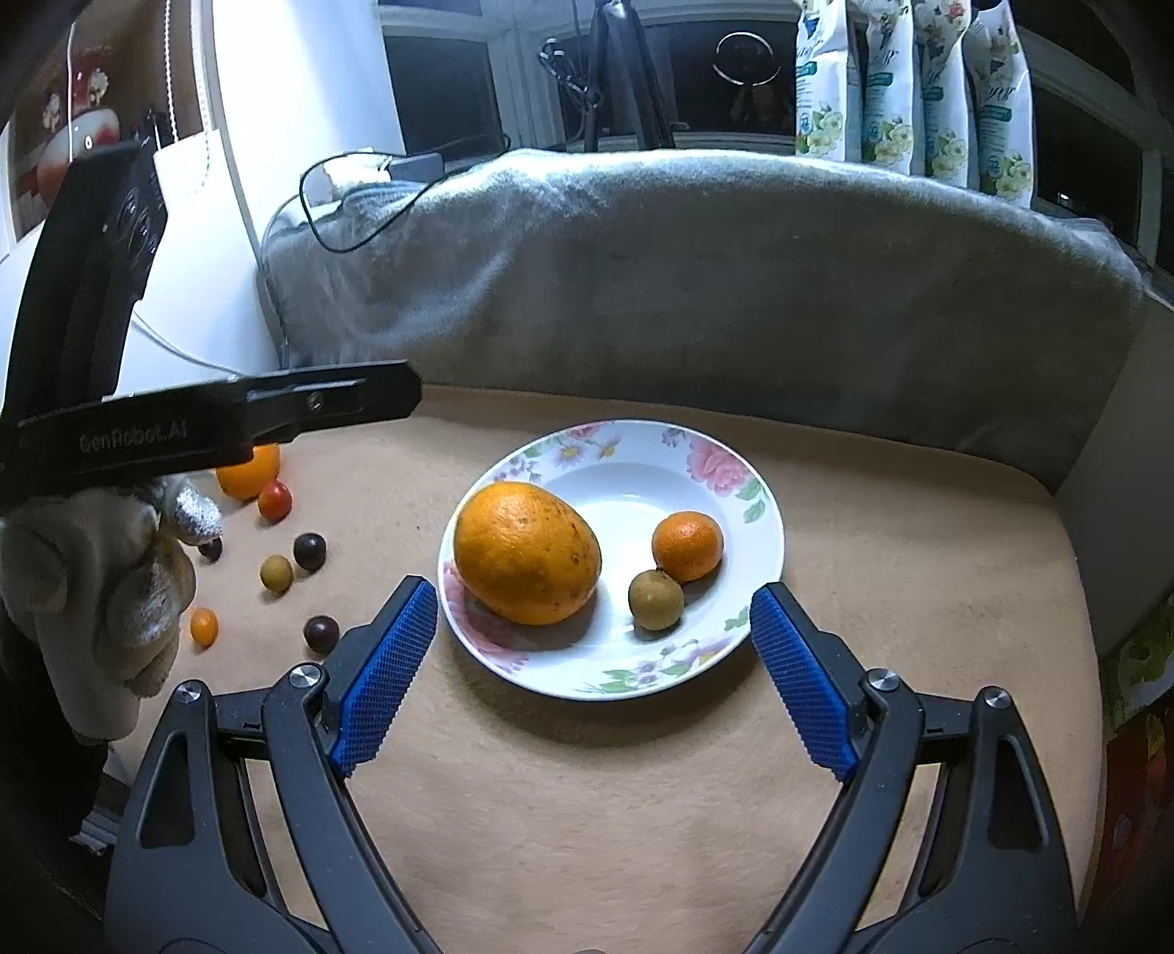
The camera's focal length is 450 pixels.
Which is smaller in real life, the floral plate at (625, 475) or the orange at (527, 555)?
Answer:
The orange
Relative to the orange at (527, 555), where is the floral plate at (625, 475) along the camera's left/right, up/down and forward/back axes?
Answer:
4.8 centimeters right, 3.1 centimeters up and 9.7 centimeters forward
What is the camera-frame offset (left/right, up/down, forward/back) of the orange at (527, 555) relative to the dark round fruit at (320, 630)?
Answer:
13.2 centimeters right, 5.9 centimeters up and 3.2 centimeters back
